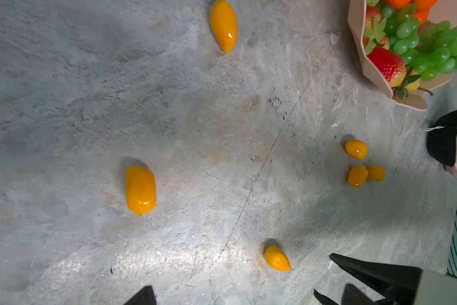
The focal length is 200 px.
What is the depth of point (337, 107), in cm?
29.5
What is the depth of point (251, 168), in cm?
23.7
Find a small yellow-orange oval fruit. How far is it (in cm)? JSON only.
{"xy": [141, 182], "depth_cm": 16.8}
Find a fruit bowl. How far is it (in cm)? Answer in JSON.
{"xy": [450, 15], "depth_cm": 31.3}
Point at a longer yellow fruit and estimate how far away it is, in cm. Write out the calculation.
Pixel: (223, 17)
Endpoints: (212, 30), (236, 21)
Apparent size = sqrt((236 - 212)**2 + (30 - 21)**2) = 26 px
Actual size ~ 2.5 cm
Depth = focal length * actual size / apparent size = 200 * 2.5 / 26 = 19.2 cm
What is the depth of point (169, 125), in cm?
19.2
